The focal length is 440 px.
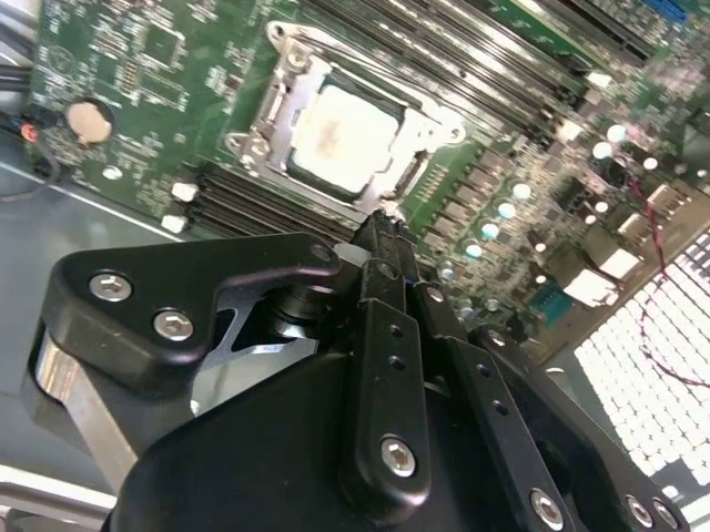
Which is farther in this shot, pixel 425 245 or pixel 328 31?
pixel 425 245

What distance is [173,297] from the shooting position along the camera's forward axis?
0.243ft

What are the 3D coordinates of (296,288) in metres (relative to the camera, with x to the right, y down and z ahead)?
(-0.013, 0.006, 0.104)

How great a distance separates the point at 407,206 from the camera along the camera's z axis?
0.24m

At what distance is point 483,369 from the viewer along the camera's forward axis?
9.4cm

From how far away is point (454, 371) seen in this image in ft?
0.30

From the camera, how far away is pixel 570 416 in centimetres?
9.7

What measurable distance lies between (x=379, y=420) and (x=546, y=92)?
0.19m

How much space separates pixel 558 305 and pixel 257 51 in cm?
21.3

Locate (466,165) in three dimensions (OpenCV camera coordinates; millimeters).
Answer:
(58, -50, 224)

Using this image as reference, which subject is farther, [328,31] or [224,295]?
[328,31]

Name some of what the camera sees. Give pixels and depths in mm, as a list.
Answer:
- silver cpu cover [291,79]: 198 mm

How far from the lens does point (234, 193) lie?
9.23 inches

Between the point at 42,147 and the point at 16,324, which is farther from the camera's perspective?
the point at 42,147

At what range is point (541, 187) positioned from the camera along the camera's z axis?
230mm

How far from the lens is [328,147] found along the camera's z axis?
21.2 centimetres

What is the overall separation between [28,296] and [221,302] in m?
0.14
